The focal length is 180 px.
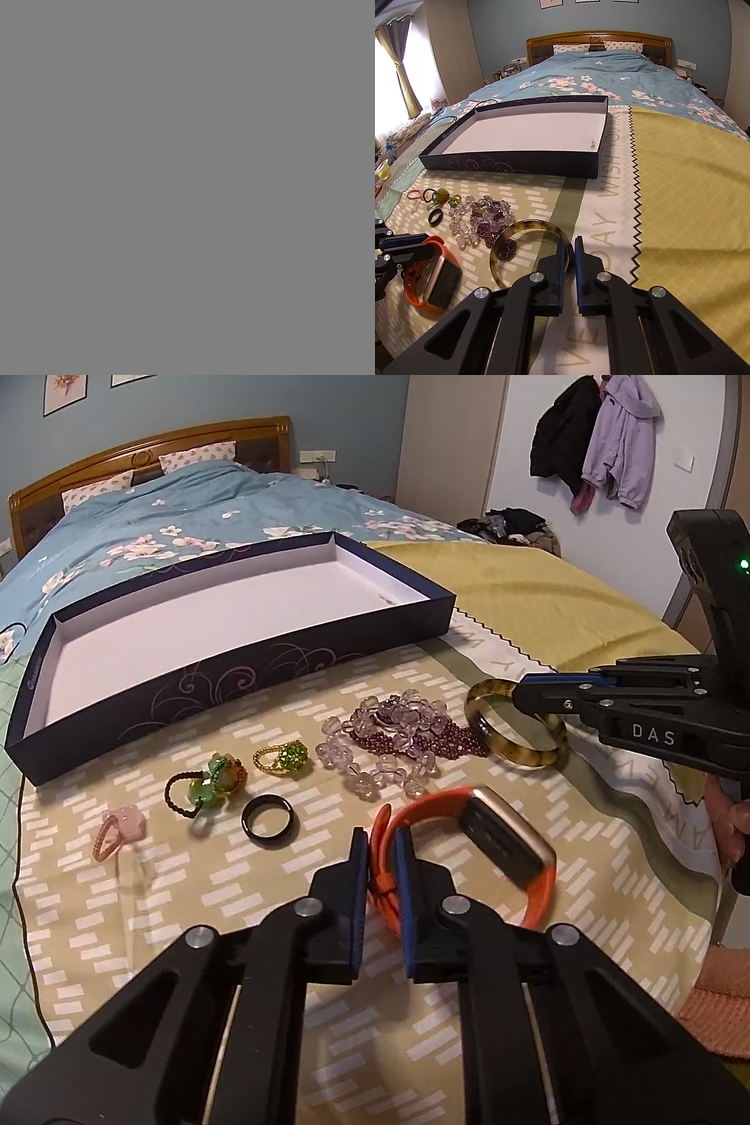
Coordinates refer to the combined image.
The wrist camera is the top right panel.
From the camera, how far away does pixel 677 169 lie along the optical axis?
0.564 ft

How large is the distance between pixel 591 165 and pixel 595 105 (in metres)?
0.181

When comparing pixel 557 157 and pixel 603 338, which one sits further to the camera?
pixel 557 157

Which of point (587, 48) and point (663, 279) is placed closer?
point (663, 279)

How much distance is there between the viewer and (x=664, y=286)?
3.61 inches

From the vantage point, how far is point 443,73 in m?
1.643

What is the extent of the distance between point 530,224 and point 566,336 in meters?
0.089

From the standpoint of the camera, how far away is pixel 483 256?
131 millimetres

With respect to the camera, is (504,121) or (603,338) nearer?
(603,338)

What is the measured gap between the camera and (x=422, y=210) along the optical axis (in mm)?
181

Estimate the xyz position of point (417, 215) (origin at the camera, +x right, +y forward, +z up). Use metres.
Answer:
(-0.194, 0.177, -0.032)

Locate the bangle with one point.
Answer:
(521, 227)

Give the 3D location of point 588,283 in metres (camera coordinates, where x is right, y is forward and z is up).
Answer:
(0.012, 0.075, -0.046)

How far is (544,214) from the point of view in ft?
0.506

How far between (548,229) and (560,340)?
0.083m

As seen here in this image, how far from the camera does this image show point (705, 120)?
457 millimetres

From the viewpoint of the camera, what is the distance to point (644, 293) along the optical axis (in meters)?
0.065

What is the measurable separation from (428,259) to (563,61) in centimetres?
197.3
